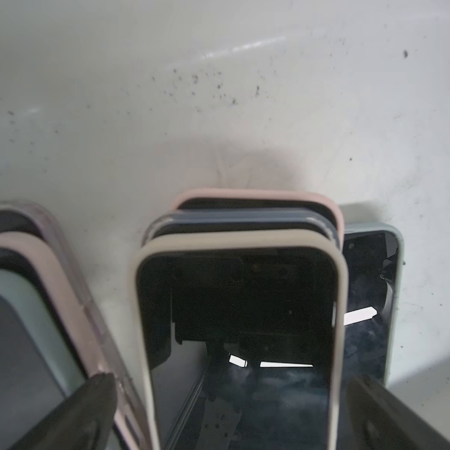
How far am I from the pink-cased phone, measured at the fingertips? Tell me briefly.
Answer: Estimated at 0.070 m.
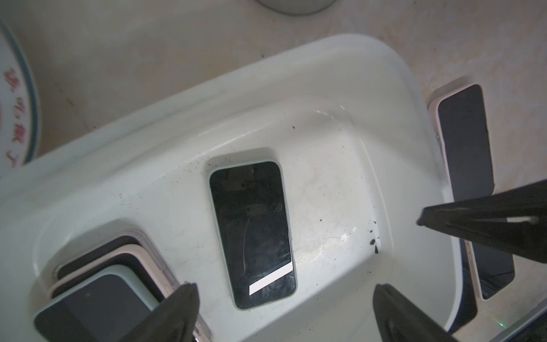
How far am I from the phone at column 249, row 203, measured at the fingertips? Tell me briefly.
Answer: Estimated at 0.112 m.
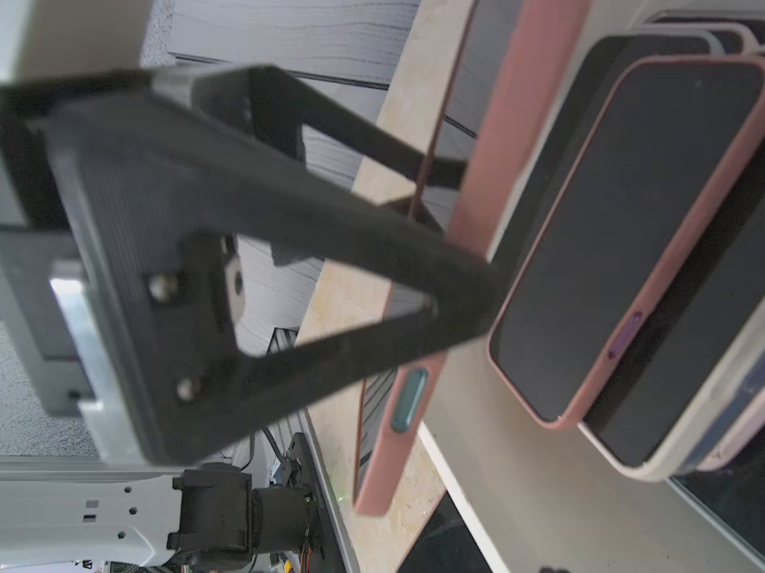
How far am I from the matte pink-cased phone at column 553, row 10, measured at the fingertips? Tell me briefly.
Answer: Estimated at 0.111 m.
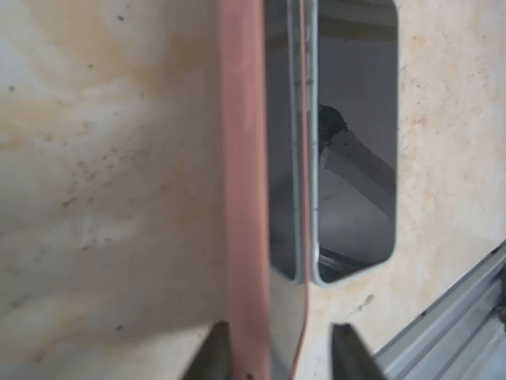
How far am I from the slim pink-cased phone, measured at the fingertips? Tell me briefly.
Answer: Estimated at 0.027 m.
